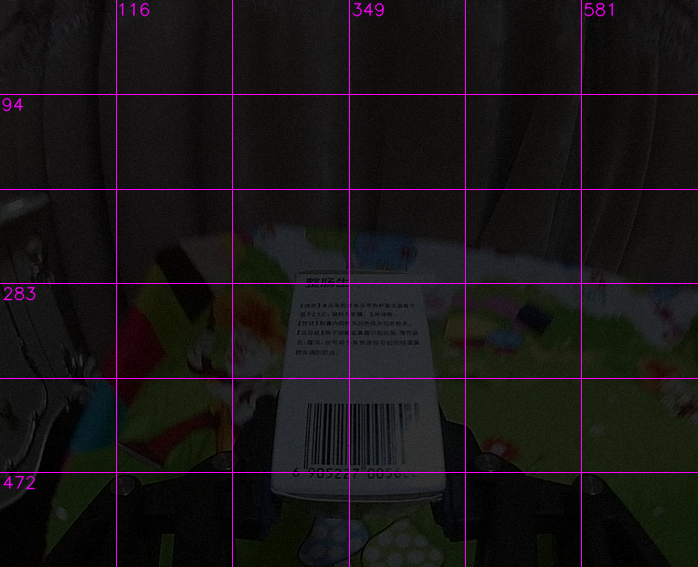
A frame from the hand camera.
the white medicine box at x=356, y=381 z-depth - 3 inches.
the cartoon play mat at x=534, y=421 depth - 12 inches.
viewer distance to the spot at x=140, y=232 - 19 inches.
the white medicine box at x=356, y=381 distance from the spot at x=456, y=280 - 19 inches.
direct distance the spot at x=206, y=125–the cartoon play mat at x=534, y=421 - 22 inches.
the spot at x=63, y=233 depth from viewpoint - 19 inches.
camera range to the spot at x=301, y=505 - 3 inches.
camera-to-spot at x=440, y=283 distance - 21 inches.
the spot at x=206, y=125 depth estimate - 18 inches.
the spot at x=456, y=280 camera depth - 21 inches.
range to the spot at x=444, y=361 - 16 inches.
